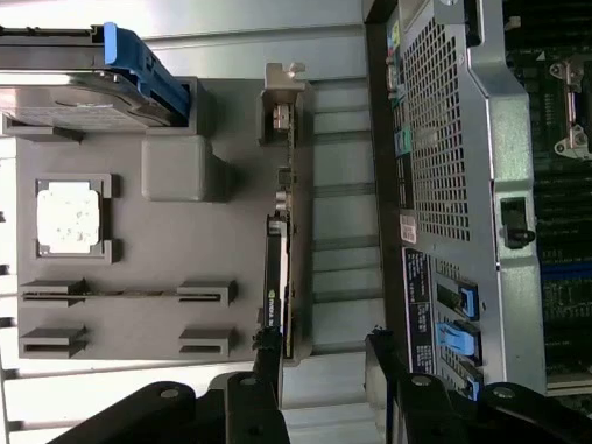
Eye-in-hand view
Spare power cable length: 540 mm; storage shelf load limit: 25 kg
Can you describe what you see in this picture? I'm looking down past my black gripper at a grey fixture holding computer parts, including a chip and upright boards, with an open metal computer chassis on the right.
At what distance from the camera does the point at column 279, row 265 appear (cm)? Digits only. 26.5
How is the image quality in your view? It's bright and fairly clear, though a bit soft, with the shiny metal chip washed out by glare.
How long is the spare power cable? 540 mm
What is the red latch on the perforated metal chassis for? The latch there is blue, not red.
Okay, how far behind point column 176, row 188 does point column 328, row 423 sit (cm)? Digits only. 15.4
